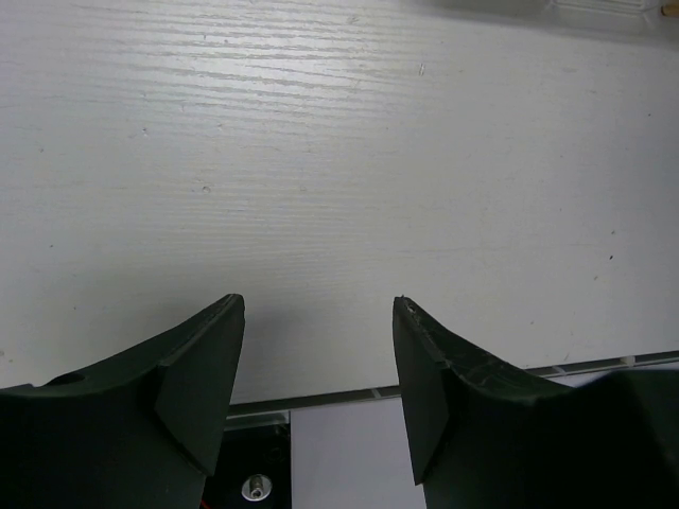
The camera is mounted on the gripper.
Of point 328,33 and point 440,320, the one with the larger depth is point 440,320.
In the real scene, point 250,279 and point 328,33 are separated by 14.5 cm, point to point.
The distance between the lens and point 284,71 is 22.7 cm.
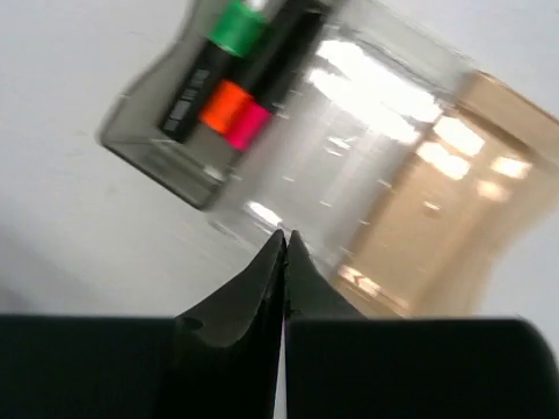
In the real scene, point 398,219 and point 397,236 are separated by 1.2 cm, point to point.
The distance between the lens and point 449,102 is 30.0 cm.
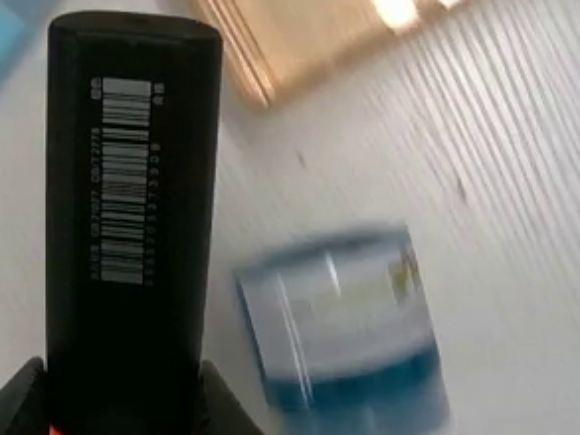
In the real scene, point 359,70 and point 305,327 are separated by 10.9 cm, point to point.
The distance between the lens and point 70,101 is 10.6 cm.
